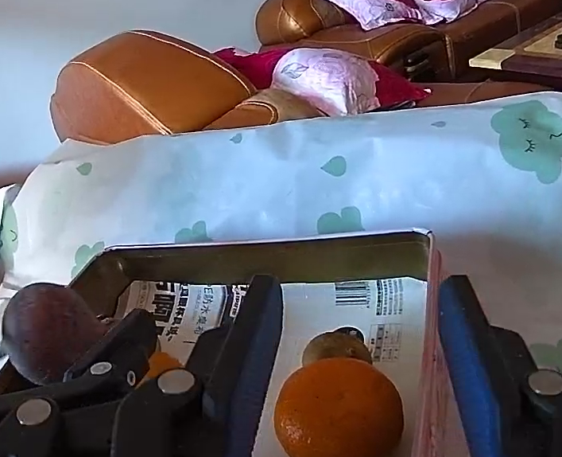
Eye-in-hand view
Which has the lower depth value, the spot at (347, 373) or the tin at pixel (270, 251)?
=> spot at (347, 373)
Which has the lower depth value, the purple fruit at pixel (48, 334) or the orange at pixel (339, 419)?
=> orange
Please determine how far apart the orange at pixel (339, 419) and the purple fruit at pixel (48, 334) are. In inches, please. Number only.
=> 5.1
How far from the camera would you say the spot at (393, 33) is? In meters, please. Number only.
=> 2.001
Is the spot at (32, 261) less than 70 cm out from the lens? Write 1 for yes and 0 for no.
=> 1
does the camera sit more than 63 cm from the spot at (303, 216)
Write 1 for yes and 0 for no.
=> 0
